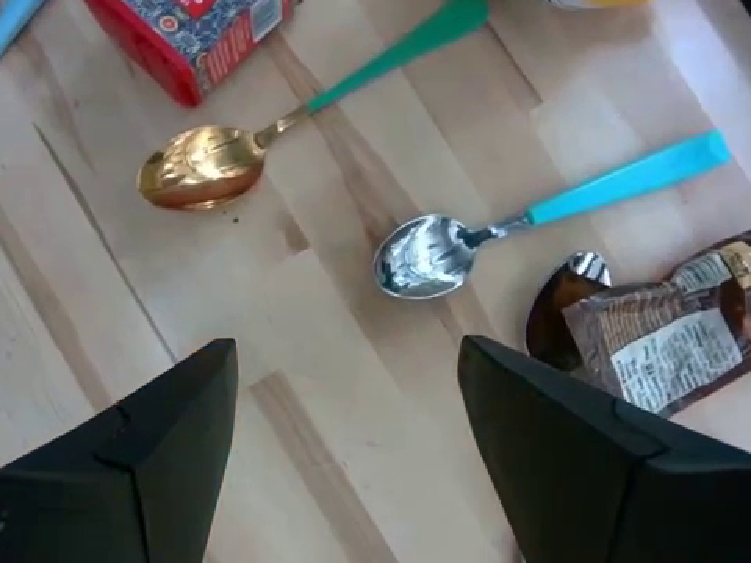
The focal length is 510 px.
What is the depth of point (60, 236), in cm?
24.9
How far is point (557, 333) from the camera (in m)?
0.24
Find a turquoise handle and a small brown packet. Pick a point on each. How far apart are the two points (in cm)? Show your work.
Turquoise handle: pixel (700, 154), depth ~ 25.5 cm
Small brown packet: pixel (673, 335), depth ~ 24.8 cm
Gap in the image plane ~ 9.3 cm
Depth gap = 25.5 - 24.8 = 0.7 cm
Straight-line distance = sqrt(gap in the image plane**2 + depth gap**2) = sqrt(9.3**2 + 0.7**2) = 9.3 cm
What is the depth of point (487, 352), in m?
0.10
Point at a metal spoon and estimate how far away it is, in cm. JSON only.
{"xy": [426, 255], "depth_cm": 24.2}
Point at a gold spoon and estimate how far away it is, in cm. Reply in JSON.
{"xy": [196, 174], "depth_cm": 22.8}
